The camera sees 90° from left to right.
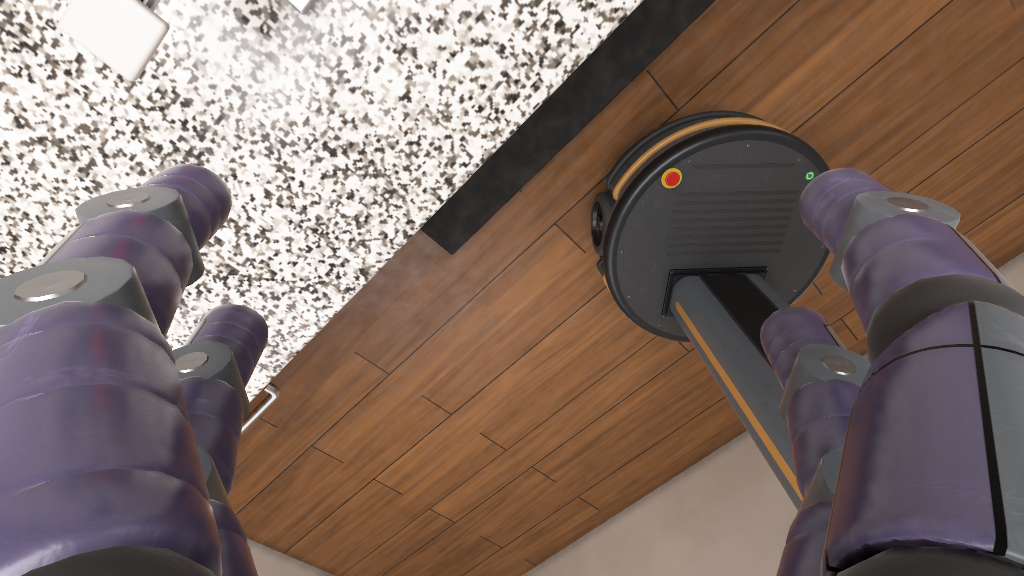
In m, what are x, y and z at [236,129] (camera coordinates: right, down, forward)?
(-0.239, -0.138, 0.448)

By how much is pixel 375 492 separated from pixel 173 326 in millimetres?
1676

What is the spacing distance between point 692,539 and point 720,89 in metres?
1.56

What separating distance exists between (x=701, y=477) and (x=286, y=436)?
1577 millimetres

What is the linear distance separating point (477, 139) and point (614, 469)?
1870 mm

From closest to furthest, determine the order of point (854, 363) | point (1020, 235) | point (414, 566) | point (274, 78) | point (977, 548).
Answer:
point (977, 548)
point (854, 363)
point (274, 78)
point (1020, 235)
point (414, 566)

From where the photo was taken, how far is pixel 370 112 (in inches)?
17.70

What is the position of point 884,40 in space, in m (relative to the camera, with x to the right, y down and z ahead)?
(0.950, -0.631, 1.315)

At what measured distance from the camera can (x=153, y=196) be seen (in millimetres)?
114

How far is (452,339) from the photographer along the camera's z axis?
1.68m

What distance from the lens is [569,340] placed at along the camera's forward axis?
1.72 m

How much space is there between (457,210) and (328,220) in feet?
3.13

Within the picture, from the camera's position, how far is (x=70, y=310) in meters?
0.07

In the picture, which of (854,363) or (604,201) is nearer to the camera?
(854,363)

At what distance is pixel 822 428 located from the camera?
0.12 metres

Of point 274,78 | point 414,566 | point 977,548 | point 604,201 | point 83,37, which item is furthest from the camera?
point 414,566

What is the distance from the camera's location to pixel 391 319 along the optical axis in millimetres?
1623

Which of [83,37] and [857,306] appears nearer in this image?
[857,306]

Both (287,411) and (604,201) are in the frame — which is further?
(287,411)

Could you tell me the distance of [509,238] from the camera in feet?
4.96

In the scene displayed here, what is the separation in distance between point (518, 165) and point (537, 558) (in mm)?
1821

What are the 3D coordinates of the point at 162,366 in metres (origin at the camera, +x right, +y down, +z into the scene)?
(-0.048, 0.011, 0.071)

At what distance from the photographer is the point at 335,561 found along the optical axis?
7.303 ft
